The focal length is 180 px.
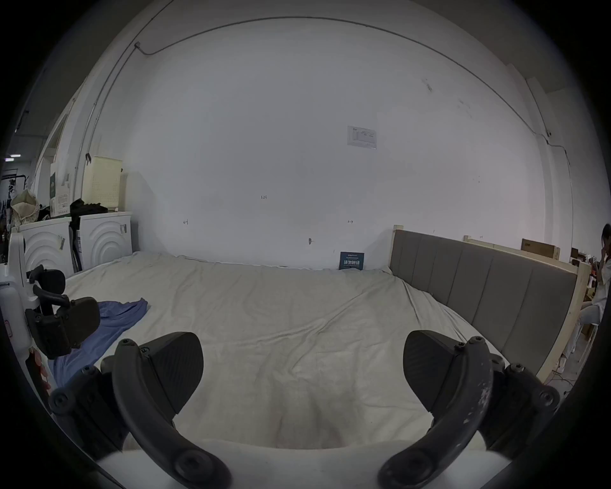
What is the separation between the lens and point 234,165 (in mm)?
1145

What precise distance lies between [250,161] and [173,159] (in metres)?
0.715

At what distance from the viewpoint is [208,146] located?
111.4 centimetres

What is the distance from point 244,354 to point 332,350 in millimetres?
228

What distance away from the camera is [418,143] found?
3.662 feet

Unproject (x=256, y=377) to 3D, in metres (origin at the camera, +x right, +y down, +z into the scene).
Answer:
(-0.108, 0.288, 0.317)

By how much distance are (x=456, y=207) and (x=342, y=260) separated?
113.6 cm

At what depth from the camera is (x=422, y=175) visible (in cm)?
116.0

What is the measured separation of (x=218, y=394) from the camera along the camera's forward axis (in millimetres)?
250

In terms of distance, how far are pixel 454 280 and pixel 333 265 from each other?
2.677 ft

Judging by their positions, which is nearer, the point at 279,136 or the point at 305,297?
the point at 305,297

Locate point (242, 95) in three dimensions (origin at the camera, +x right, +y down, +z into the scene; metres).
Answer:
(-0.493, -1.166, 1.041)

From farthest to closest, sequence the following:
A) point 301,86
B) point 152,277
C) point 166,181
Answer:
point 166,181 > point 301,86 > point 152,277

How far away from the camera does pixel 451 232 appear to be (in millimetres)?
1226

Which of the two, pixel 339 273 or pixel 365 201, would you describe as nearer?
pixel 339 273

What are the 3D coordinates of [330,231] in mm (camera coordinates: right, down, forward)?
(167, -90, 1225)

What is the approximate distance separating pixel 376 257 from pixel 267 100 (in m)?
1.431

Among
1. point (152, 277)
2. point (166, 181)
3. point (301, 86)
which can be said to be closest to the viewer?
point (152, 277)

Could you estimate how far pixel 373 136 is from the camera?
111.6 cm

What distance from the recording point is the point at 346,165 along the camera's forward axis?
115.4cm

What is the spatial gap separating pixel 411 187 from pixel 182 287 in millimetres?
1571

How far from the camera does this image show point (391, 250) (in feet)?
3.832

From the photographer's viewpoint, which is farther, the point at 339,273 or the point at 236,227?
the point at 236,227
